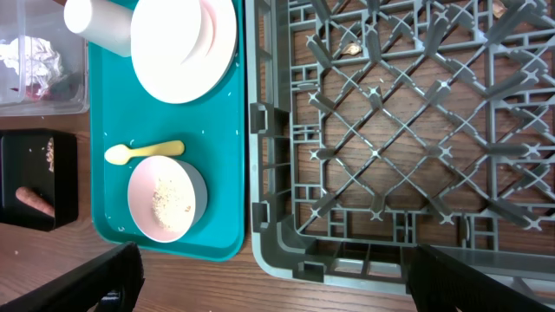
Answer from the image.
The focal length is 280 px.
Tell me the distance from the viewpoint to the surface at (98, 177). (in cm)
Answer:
48.7 centimeters
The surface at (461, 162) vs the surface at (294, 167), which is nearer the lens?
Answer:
the surface at (461, 162)
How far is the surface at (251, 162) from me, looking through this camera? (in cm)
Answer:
26.9 centimeters
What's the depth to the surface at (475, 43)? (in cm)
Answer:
27.1 centimeters
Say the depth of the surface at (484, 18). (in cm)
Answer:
27.1 centimeters
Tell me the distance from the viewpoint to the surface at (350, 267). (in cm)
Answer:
26.0 centimeters
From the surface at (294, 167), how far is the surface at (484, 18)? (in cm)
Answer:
24.4 centimeters
